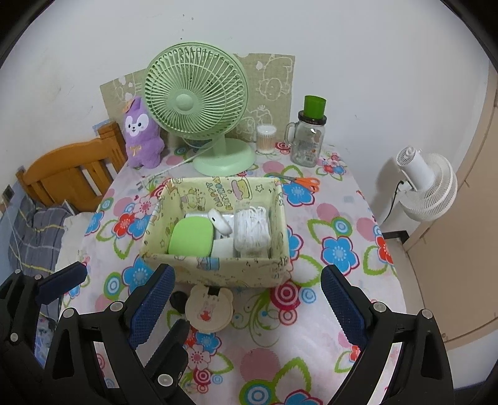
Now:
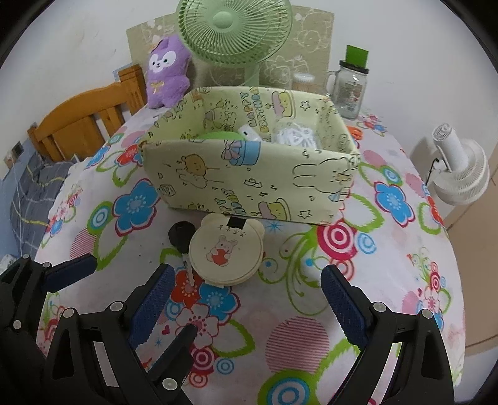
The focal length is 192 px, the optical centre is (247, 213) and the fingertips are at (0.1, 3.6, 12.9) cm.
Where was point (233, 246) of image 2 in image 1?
[213, 308]
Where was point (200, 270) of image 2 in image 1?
[194, 324]
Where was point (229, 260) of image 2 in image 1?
[211, 317]
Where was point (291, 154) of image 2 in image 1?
[239, 264]
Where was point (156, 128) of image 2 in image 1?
[147, 234]
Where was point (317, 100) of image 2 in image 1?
[270, 183]
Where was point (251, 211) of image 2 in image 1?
[222, 284]
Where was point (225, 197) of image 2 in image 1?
[203, 279]
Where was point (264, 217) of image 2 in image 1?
[231, 286]
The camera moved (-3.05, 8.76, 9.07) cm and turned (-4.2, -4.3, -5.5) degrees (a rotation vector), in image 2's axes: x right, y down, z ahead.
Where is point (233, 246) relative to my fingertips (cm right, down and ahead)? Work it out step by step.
In image 1: (213, 308)
Lens distortion: too large to triangulate
Estimated depth ≈ 18.6 cm
Right of the camera = (x - centre x) · depth / focal length = (233 - 247) · 18.6 / 192 = -1.4 cm
Down from the camera = (y - centre y) · depth / focal length = (246 - 213) · 18.6 / 192 = 3.2 cm
From the fingertips = (right, down, depth) - fingertips = (-1.4, 3.2, 18.6) - (0.1, 3.6, 12.9) = (-1.5, -0.4, 5.7) cm
Between the fingers? no
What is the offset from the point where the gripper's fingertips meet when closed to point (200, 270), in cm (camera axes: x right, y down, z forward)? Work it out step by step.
In image 1: (194, 324)
Lens distortion: too large to triangulate
Estimated depth ≈ 17.1 cm
Right of the camera ≈ -4.4 cm
Down from the camera ≈ 5.4 cm
From the fingertips = (right, down, depth) - fingertips = (-4.4, 5.4, 17.1) - (0.1, 3.6, 12.9) = (-4.5, 1.8, 4.2) cm
Between the fingers? no
